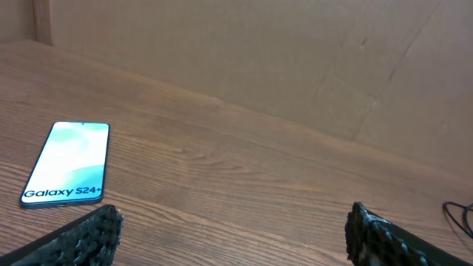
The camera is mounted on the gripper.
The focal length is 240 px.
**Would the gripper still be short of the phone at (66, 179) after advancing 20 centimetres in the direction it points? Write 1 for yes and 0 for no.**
0

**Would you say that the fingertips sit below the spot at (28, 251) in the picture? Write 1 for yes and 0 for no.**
0

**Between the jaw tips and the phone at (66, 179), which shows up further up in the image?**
the phone at (66, 179)

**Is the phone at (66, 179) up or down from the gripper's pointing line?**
down

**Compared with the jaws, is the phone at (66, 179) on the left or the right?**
left

